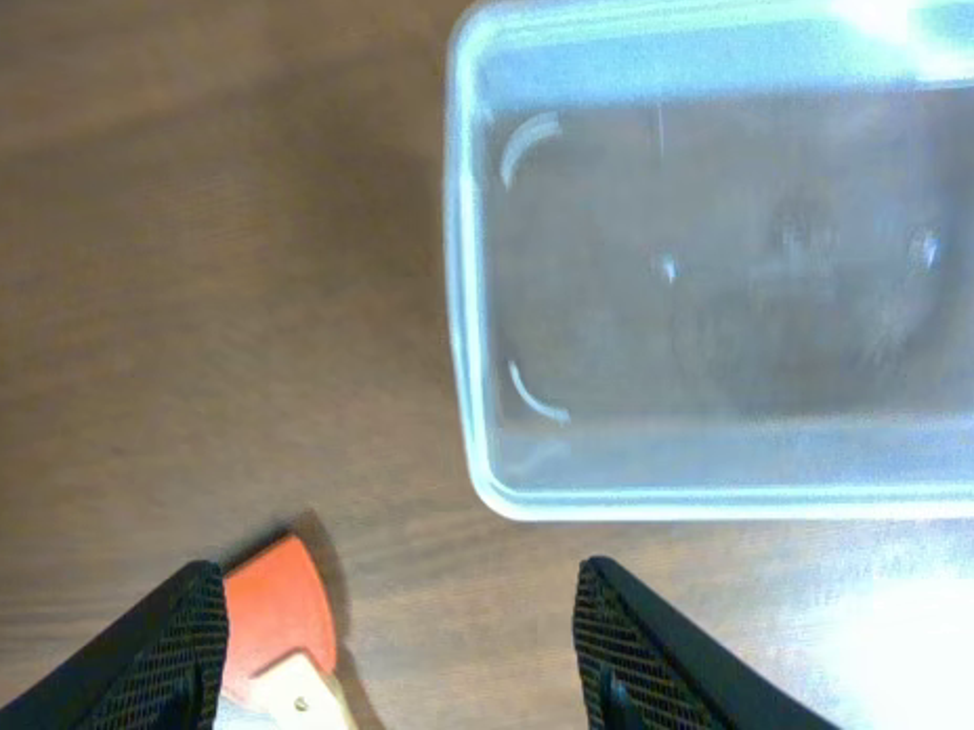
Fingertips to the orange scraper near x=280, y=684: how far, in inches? 12.1 inches
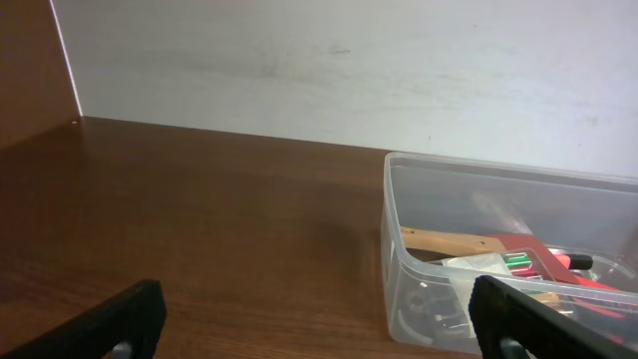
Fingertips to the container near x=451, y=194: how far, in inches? 12.7 inches
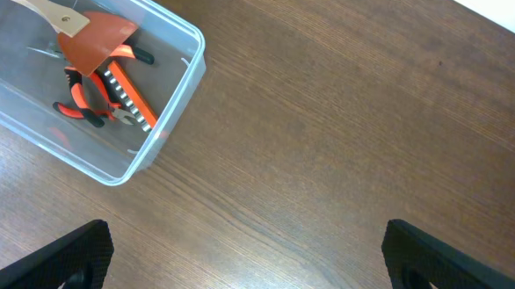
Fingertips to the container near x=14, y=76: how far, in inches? 17.7 inches
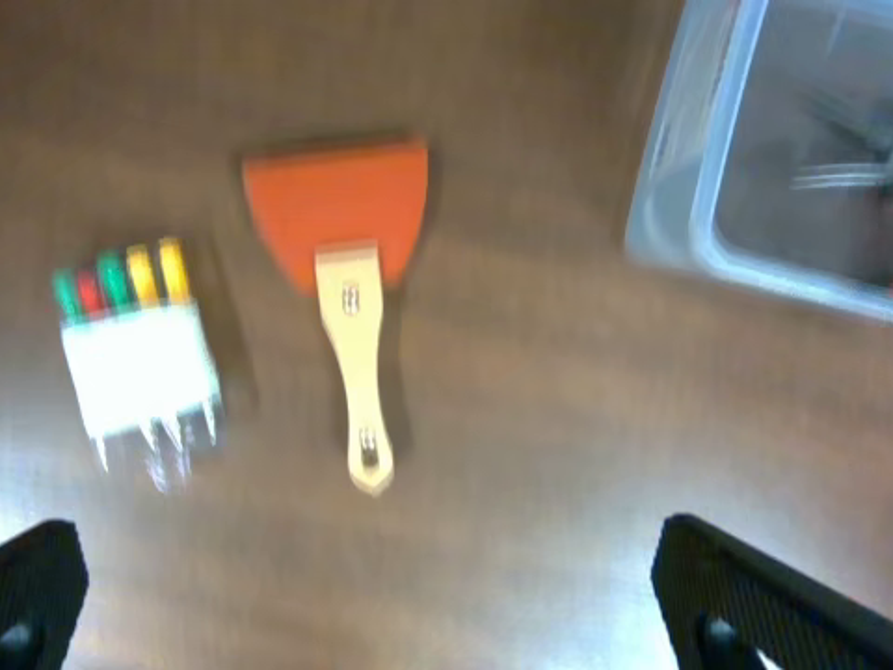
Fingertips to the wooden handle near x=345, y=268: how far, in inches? 9.3 inches
